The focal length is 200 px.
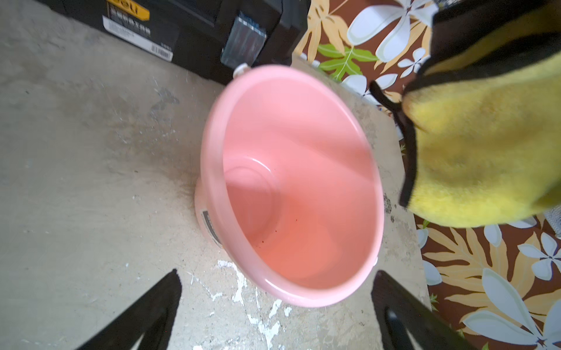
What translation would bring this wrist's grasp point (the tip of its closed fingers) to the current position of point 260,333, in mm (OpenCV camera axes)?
(-28, 178, 201)

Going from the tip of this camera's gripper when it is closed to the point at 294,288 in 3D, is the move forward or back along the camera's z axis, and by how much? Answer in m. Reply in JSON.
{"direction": "forward", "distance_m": 0.049}

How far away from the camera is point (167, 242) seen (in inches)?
10.37

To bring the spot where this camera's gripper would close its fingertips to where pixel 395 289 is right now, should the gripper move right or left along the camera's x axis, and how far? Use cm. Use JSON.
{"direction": "right", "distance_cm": 4.7}

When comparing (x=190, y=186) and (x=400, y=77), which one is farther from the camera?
(x=400, y=77)

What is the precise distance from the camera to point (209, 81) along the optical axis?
0.36 metres

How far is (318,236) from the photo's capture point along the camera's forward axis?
0.26m

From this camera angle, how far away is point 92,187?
0.24 metres

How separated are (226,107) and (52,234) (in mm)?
236

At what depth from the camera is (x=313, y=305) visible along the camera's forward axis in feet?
0.50

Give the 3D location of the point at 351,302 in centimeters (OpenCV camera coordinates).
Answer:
(15.4, 25.6, 41.1)

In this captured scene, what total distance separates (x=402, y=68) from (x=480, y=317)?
0.70 meters

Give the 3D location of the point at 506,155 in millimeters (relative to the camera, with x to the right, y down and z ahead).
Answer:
(157, -11, 135)

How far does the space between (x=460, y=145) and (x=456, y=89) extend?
0.04m

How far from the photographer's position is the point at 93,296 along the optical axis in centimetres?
21.4

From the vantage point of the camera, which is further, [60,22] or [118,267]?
[60,22]

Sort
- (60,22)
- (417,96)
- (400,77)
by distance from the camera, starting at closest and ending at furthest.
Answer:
(417,96) < (60,22) < (400,77)

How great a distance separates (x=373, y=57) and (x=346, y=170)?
0.49 meters

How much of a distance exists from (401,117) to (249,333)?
1.088 ft

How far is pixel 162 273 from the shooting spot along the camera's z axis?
0.826ft

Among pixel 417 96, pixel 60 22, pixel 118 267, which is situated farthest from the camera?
pixel 60 22

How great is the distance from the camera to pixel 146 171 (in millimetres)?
272

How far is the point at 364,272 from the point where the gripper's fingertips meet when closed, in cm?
13.1

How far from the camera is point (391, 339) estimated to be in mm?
81

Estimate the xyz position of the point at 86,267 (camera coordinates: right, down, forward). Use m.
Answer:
(-0.213, 0.099, 0.217)

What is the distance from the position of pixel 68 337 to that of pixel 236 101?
0.911 feet

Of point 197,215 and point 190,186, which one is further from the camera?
point 190,186
